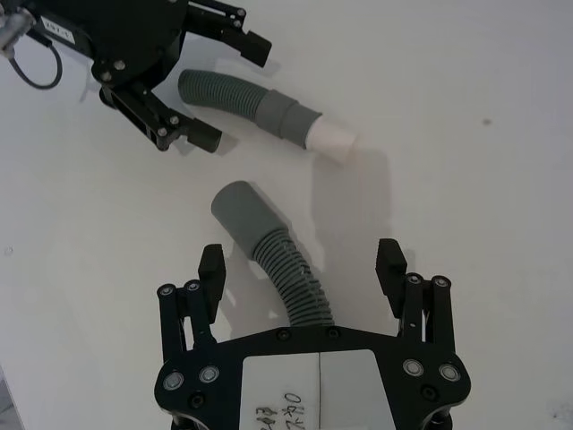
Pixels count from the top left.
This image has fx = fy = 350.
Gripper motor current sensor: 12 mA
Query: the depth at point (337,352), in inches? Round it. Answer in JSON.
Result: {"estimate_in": 4}
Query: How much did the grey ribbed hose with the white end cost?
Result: Can't tell from the photo.
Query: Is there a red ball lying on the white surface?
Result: No, there isn't one.
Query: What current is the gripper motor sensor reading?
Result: 12 mA
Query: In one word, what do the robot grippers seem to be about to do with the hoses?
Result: Grasping
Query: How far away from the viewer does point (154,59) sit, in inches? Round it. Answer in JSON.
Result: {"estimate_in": 7}
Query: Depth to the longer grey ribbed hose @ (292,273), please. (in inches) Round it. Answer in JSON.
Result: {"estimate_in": 6}
